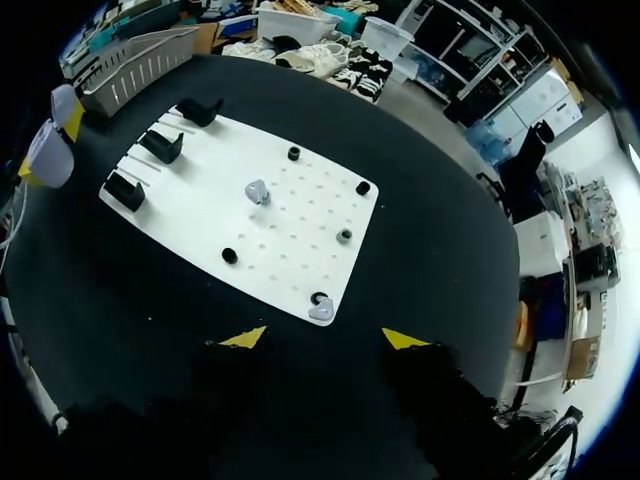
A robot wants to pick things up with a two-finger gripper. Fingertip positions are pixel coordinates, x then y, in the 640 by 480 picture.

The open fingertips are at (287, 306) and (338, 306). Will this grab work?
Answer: Yes

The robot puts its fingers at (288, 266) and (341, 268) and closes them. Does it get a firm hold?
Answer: No

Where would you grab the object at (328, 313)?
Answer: [[313, 280], [314, 331]]

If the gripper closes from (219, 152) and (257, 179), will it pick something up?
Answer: No

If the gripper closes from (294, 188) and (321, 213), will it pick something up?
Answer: No

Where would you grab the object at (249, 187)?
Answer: [[234, 187], [280, 221]]

